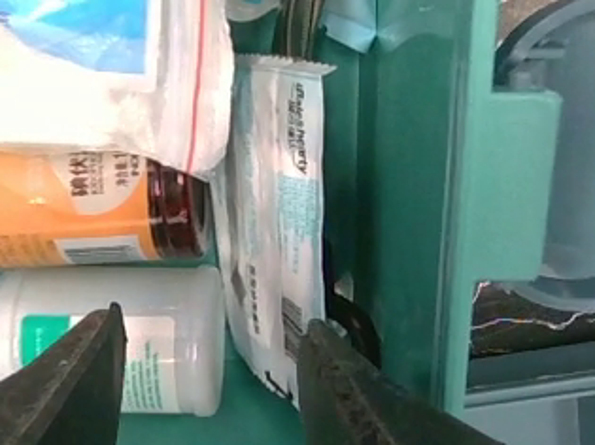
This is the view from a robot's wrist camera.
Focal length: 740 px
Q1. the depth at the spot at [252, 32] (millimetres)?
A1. roughly 202 mm

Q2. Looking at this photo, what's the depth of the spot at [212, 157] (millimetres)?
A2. roughly 166 mm

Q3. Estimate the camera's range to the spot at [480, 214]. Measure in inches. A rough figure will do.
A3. roughly 4 in

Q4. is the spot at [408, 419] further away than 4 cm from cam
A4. yep

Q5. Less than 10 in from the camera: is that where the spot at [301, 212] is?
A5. yep

